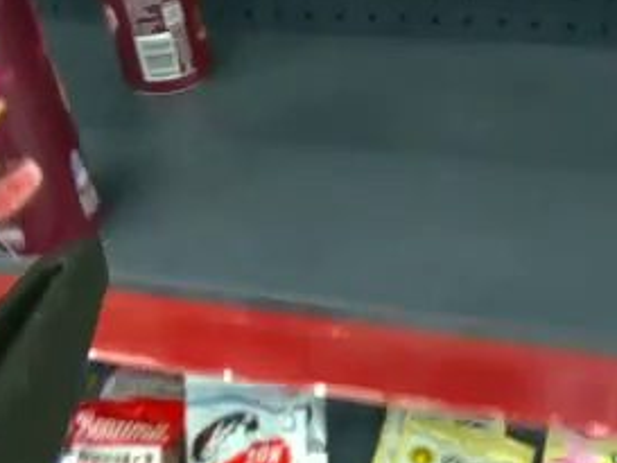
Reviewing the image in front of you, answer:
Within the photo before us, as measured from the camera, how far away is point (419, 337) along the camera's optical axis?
0.36 meters

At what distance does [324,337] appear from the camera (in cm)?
37.4

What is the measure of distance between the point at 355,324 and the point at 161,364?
11.1 centimetres

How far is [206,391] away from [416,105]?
41.9 centimetres

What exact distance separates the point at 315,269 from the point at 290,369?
2.15 inches

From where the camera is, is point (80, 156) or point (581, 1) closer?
point (80, 156)

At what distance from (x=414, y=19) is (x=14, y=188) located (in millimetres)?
340

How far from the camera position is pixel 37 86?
36.8 cm

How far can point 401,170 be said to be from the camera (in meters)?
0.47

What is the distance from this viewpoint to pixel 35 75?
0.36 meters

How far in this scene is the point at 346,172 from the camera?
46.7 cm

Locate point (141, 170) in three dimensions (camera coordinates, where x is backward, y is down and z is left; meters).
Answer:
(-0.483, -0.038, 0.105)

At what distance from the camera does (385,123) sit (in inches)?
19.98

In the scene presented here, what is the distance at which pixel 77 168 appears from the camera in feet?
1.35

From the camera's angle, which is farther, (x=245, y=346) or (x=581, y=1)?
(x=581, y=1)

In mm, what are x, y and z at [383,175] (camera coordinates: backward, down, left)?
(-462, -34, -46)

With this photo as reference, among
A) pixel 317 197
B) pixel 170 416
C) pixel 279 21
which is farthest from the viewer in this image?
pixel 170 416

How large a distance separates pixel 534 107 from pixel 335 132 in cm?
13.6

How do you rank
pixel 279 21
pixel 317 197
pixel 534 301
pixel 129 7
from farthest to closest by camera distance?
pixel 279 21
pixel 129 7
pixel 317 197
pixel 534 301

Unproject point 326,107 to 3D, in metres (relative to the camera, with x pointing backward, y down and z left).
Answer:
(-0.528, -0.085, -0.013)

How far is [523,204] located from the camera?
431 millimetres

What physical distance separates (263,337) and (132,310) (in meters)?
0.07

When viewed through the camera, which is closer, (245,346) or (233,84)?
(245,346)
